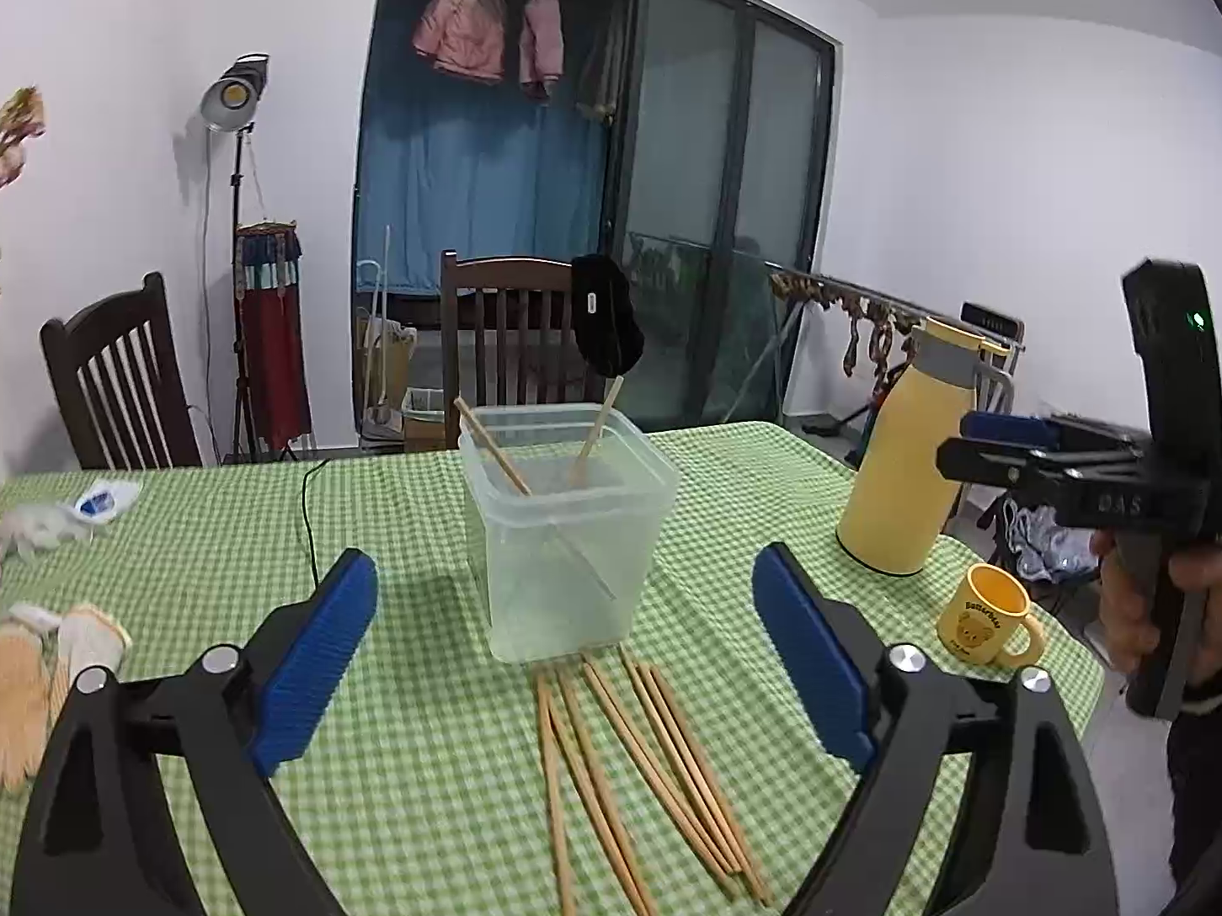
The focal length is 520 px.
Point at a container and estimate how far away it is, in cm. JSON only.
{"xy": [560, 557], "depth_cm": 36.2}
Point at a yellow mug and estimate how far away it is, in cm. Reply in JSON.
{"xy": [981, 603], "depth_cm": 37.4}
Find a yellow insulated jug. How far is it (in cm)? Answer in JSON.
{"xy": [902, 500], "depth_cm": 51.3}
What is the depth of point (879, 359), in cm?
177.4
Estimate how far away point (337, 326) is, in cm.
180.8
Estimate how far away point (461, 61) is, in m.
2.118
